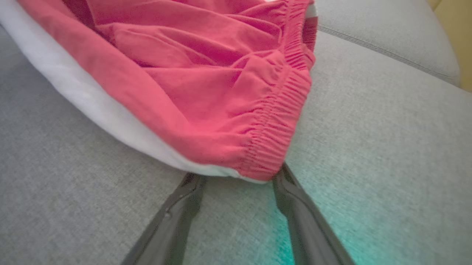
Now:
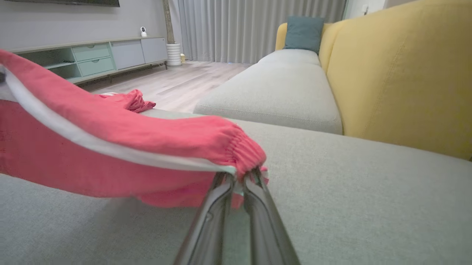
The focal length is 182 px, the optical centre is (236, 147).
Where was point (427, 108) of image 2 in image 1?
out of view
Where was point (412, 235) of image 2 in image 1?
out of view
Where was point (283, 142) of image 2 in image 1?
[414, 81]
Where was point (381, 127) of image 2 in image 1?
out of view
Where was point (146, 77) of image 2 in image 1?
out of view
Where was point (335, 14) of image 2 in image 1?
out of view
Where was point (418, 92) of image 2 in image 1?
out of view
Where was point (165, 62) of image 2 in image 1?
out of view
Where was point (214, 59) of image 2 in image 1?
out of view
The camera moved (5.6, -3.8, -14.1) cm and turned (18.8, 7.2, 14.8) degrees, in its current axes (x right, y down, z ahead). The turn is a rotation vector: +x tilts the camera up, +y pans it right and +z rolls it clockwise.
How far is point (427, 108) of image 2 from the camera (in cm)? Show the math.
In image 1: out of view, so can't triangulate
Depth by eye ≈ 41.8 cm
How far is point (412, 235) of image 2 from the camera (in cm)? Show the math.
In image 1: out of view, so can't triangulate
Depth by eye ≈ 20.3 cm
